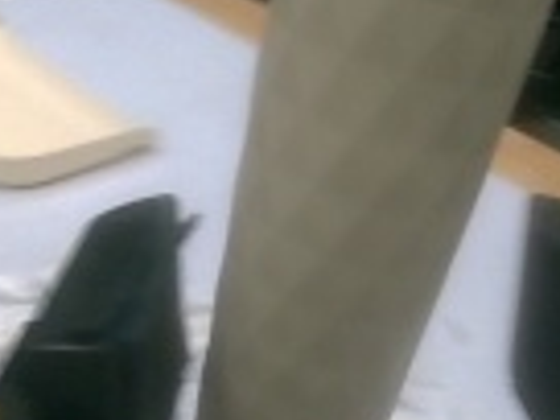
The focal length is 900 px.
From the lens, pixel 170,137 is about 508 mm away.
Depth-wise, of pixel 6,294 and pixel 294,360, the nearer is pixel 294,360.
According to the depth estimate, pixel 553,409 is 92 mm from the camera.
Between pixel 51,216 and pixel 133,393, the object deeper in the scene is pixel 51,216.
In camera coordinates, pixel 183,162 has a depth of 488 mm.
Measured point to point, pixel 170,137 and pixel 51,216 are 101 mm apart.
